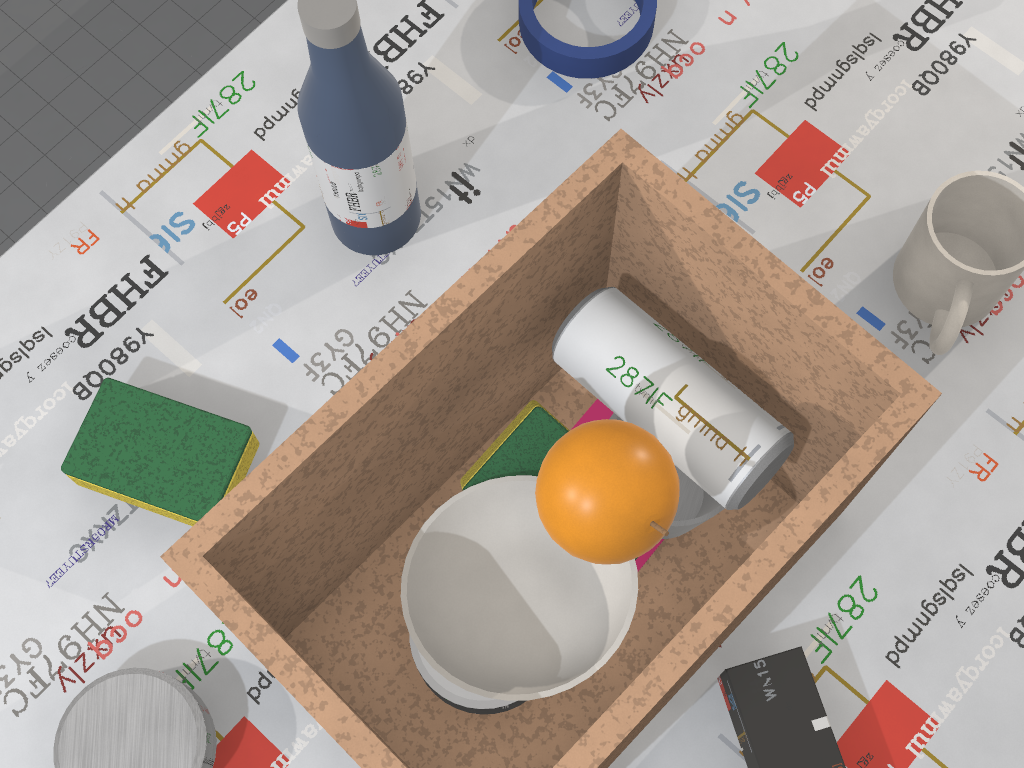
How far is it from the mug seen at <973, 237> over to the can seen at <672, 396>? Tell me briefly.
Best guess: 11.6 inches.
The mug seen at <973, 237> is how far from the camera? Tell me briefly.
That's 35.0 inches.
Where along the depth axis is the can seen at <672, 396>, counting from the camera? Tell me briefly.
Roughly 28.1 inches.
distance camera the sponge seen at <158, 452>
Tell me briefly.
32.3 inches or so.
